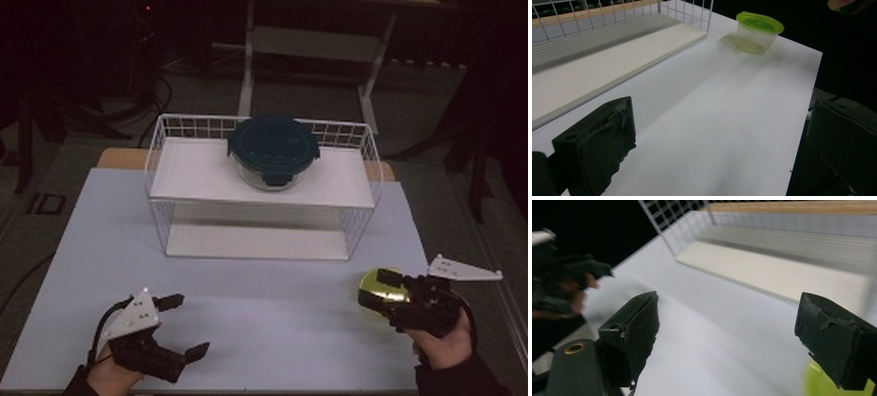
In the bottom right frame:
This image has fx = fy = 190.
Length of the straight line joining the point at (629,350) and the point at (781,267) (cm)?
About 29.9 cm, straight-line.
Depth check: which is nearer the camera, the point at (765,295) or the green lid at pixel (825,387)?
The green lid at pixel (825,387) is nearer the lens.
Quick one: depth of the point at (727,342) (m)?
I'd estimate 0.277 m.
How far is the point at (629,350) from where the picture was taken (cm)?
The depth is 6.8 cm.
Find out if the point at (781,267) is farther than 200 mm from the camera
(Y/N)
Y.
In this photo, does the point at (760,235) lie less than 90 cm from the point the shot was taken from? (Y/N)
Y.
